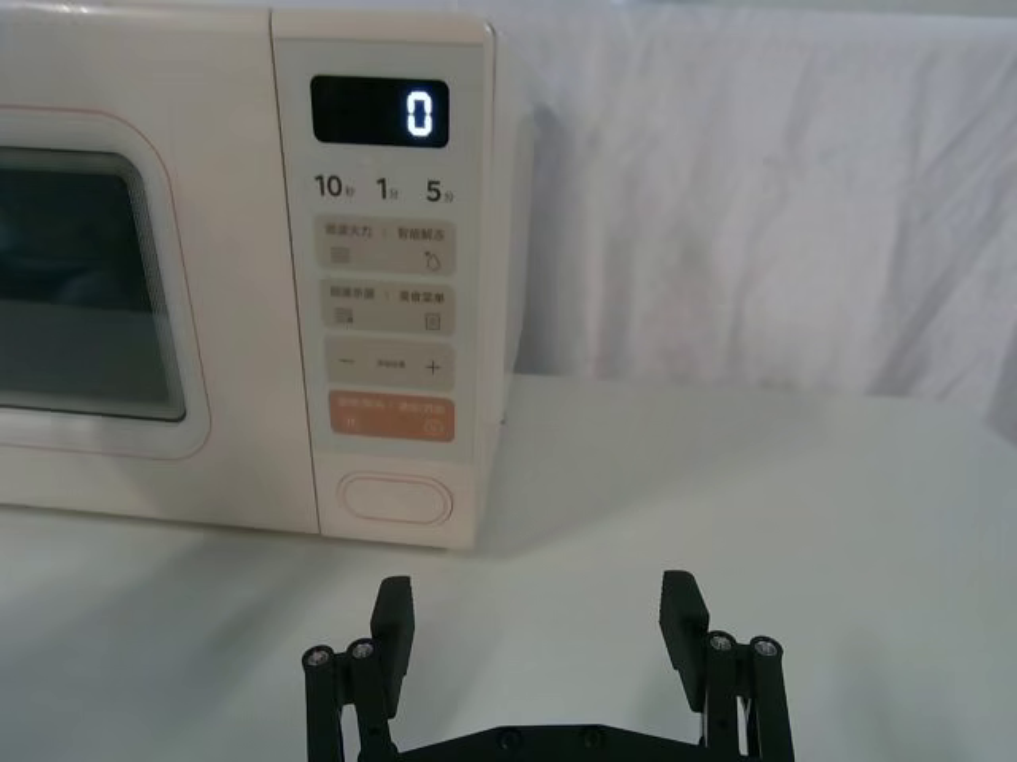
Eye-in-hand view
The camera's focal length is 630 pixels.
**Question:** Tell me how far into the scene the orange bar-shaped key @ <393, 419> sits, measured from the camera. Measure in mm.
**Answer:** 288 mm

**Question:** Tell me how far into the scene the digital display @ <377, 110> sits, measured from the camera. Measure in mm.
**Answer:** 232 mm

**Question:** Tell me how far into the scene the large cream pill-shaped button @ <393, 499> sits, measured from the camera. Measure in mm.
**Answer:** 307 mm

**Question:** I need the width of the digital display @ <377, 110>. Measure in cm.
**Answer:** 2.4 cm

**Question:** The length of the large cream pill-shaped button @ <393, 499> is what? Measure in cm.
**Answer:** 5.7 cm

